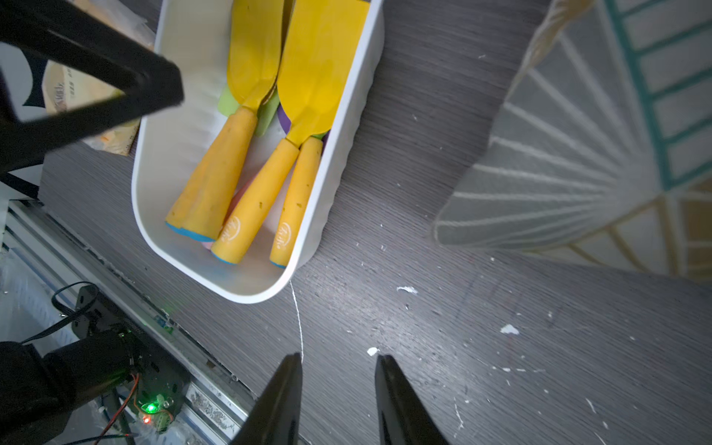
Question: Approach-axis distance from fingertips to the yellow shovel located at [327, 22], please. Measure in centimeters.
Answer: 15.5 centimeters

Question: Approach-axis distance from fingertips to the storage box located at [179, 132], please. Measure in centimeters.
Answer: 16.9 centimeters

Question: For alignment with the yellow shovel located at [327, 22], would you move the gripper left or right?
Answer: left

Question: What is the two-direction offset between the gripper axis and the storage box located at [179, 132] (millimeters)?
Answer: 150 millimeters left / 57 millimeters up

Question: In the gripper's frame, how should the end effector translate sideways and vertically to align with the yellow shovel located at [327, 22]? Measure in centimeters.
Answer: 1.5 centimeters left / 12.9 centimeters up

